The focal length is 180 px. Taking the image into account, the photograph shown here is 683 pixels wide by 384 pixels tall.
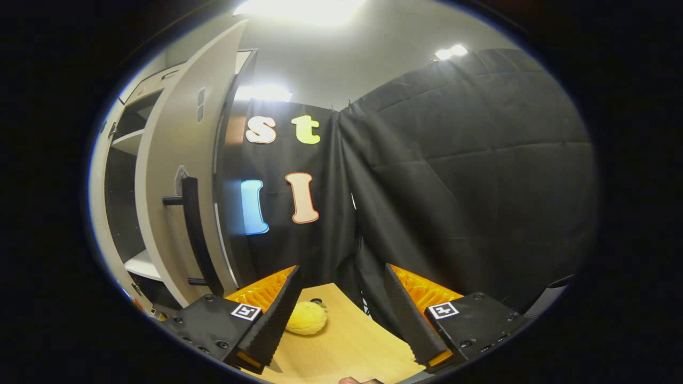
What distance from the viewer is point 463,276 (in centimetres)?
49.2

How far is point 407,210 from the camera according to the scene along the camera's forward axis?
752 mm

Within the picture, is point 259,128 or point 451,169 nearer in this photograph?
point 451,169

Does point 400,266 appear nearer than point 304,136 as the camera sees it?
Yes

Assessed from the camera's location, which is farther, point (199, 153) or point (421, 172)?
point (421, 172)

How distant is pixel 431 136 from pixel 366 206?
552mm

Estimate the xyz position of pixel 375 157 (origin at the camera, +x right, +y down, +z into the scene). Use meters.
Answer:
(0.185, -0.245, 0.906)

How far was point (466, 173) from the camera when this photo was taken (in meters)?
0.515

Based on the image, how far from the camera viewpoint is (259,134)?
32.83 inches

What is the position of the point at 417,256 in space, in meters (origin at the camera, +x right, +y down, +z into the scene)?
(0.352, 0.320, 0.696)

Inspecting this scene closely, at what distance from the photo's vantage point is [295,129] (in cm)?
101.6

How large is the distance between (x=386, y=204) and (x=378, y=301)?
712mm

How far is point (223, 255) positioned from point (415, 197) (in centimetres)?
74.0

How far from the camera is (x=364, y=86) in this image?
4.692 feet

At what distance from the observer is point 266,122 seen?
87.6 centimetres

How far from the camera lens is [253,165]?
78.8cm

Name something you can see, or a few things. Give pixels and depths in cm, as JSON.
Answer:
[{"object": "yellow fruit", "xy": [306, 319], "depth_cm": 44.5}]

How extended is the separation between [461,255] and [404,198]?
15.67 inches
